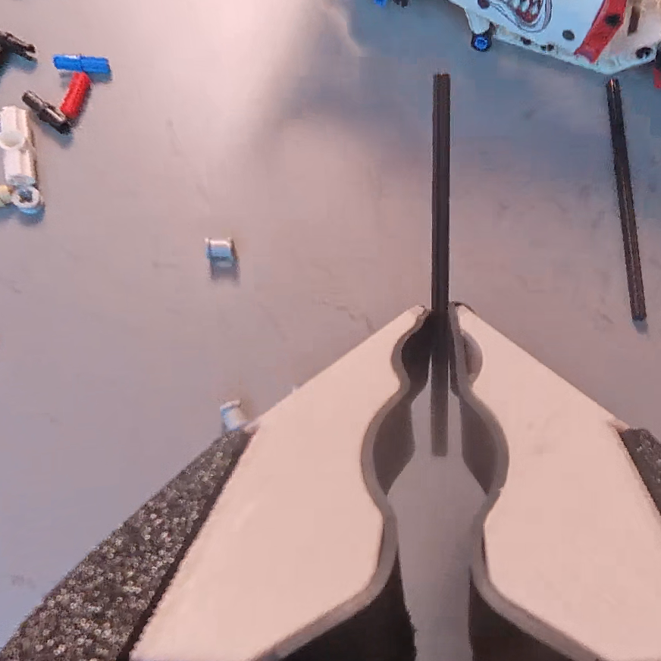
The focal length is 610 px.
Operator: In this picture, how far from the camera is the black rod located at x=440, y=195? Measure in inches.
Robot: 7.8
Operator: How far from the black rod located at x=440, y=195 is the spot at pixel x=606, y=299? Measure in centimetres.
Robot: 6.6
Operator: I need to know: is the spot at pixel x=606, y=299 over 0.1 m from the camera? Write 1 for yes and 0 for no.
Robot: 1
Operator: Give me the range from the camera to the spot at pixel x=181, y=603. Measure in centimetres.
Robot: 7.2
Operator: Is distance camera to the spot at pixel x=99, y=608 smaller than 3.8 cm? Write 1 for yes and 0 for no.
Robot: 0
